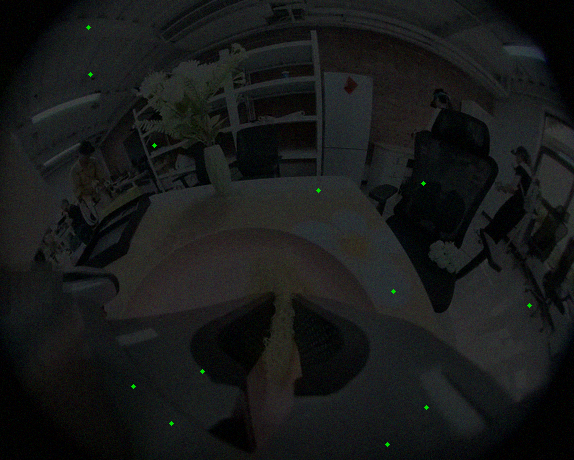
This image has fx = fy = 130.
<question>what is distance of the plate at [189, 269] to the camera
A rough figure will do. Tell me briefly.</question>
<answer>Roughly 15 cm.</answer>
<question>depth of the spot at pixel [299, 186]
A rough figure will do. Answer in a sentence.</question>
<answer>The spot at pixel [299, 186] sits about 34 cm away.</answer>
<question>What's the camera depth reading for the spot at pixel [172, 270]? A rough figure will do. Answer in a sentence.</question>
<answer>I'd estimate 14 cm.</answer>
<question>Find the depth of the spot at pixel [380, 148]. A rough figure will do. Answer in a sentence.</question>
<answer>The depth is 146 cm.</answer>
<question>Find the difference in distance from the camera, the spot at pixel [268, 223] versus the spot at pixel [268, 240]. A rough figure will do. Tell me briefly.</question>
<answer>7 cm behind.</answer>
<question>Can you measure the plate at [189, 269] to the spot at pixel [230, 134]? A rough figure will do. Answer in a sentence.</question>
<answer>I'd say 209 cm.</answer>
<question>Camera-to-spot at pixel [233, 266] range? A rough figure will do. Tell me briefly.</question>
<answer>16 cm or so.</answer>
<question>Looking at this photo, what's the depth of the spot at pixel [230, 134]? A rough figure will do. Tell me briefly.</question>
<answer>162 cm, roughly.</answer>
